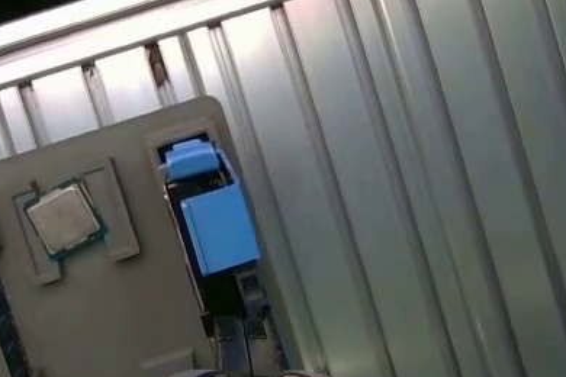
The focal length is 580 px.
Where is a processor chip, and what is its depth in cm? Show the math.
Position in the image: (64, 216)
Edges: (50, 192), (79, 246)
Span in the image = sqrt((79 - 50)^2 + (246 - 192)^2) = 61 px
Actual span ≈ 3.5 cm
Depth = focal length * actual span / span in the image = 580 * 3.5 / 61 = 33.3 cm
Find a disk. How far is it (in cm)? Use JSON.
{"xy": [212, 219], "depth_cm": 19.0}
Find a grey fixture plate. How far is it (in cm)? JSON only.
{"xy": [115, 306], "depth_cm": 34.0}
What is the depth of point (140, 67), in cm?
34.7
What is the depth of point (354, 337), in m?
0.355
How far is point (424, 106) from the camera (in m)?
0.354
